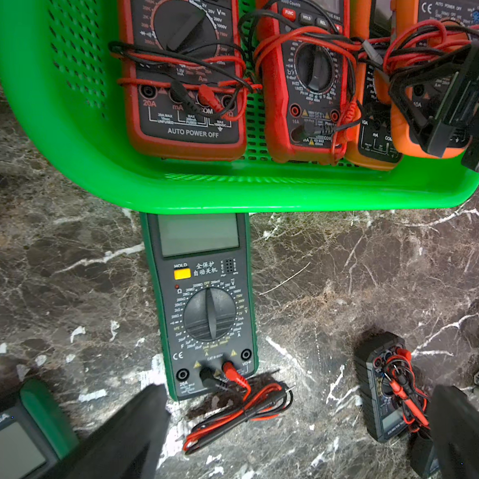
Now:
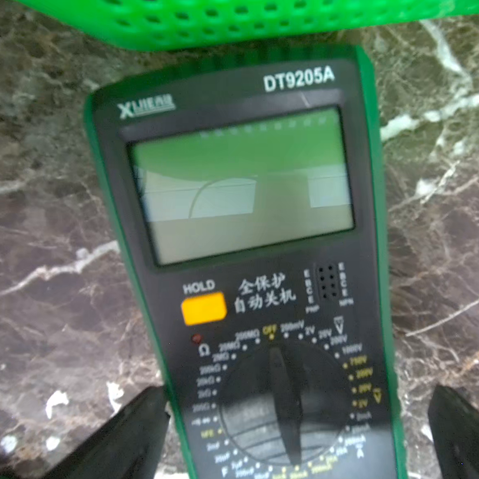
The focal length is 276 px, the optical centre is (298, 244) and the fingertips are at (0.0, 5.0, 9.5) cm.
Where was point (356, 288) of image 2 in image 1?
[239, 268]
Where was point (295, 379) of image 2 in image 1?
[215, 302]
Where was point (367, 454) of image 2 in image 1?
[241, 335]
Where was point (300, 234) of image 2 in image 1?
[219, 247]
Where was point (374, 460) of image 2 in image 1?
[244, 338]
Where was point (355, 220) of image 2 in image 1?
[239, 243]
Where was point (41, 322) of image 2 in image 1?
[77, 287]
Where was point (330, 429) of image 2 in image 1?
[228, 323]
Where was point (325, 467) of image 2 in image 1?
[225, 341]
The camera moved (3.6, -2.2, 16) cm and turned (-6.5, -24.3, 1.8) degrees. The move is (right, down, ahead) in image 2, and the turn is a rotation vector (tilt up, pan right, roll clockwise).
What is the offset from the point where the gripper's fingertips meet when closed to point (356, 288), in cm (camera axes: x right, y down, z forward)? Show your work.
In image 1: (239, 268)
Lens distortion: small
With the camera's turn undone = (239, 268) rotated by (6.5, 24.3, -1.8) degrees = (358, 236)
Parallax in y = 236 - 288 = -52 px
Pixels from centre = 236 - 244 = -8 px
Depth = (focal length * move down - pixels from centre * move ahead) / parallax = (276 * (-2.2) - (-8) * 16) / (-52) = (-607.2 - (-128)) / (-52) = -479.2 / (-52) = 9.2 cm
Right of the camera = (x - centre x) * depth / focal length = (356 - 298) * 9.2 / 276 = 1.9 cm
Down from the camera = (y - centre y) * depth / focal length = (288 - 244) * 9.2 / 276 = 1.5 cm
From the fingertips = (right, down, depth) - fingertips = (1.9, 1.5, 9.2) - (0.0, 5.0, 9.5) = (1.9, -3.5, -0.3) cm
Between the fingers? no
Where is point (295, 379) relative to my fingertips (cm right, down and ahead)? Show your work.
In image 1: (215, 302)
Lens distortion: small
With the camera's turn undone = (215, 302) rotated by (6.5, 24.3, -1.8) degrees = (336, 269)
Parallax in y = 269 - 379 = -110 px
Pixels from centre = 269 - 244 = 25 px
Depth = (focal length * move down - pixels from centre * move ahead) / parallax = (276 * (-2.2) - 25 * 16) / (-110) = (-607.2 - 400) / (-110) = -1007.2 / (-110) = 9.2 cm
Right of the camera ≈ -0.1 cm
Down from the camera ≈ 4.2 cm
From the fingertips = (right, down, depth) - fingertips = (-0.1, 4.2, 9.2) - (0.0, 5.0, 9.5) = (-0.1, -0.8, -0.3) cm
Between the fingers? yes
